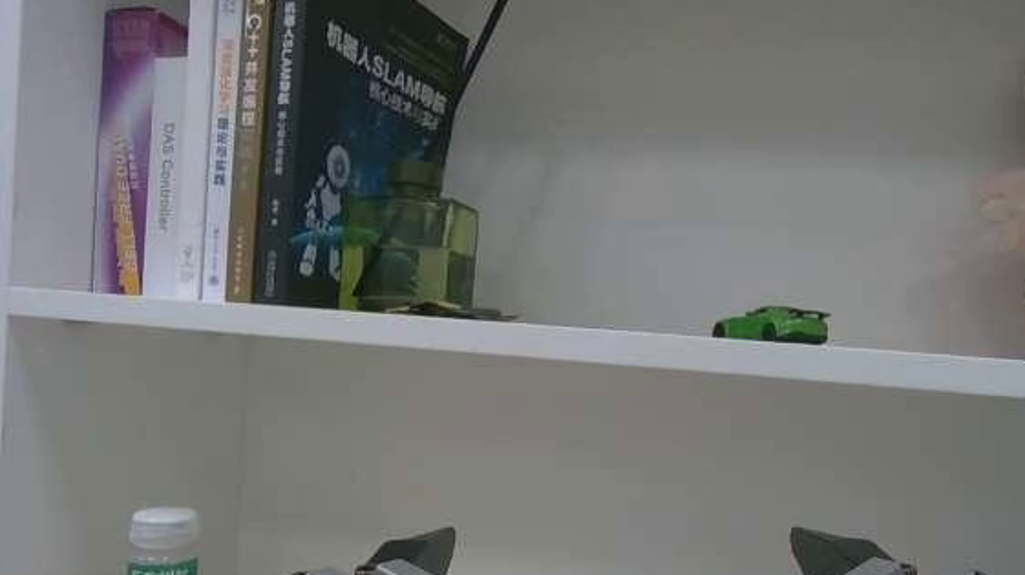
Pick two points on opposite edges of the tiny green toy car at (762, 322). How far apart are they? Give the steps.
True size ~ 7.1 cm
Edge pixels: (719, 320), (828, 327)
Size in the image = sqrt((828 - 719)**2 + (327 - 320)**2) = 109 px
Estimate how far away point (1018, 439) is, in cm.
55.9
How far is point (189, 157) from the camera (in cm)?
48.7
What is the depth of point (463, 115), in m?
0.64
